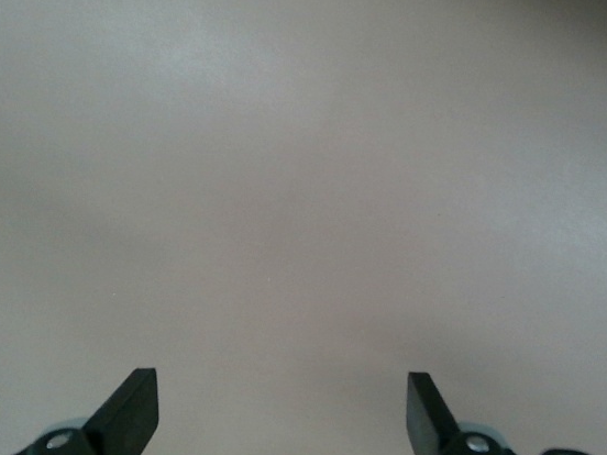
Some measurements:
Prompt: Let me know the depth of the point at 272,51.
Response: Approximately 492 mm

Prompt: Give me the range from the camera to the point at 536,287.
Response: Approximately 506 mm

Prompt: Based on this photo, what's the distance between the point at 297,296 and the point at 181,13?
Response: Approximately 360 mm

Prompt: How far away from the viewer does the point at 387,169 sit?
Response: Approximately 500 mm

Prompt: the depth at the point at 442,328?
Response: Approximately 518 mm

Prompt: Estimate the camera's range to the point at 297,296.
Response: Approximately 525 mm

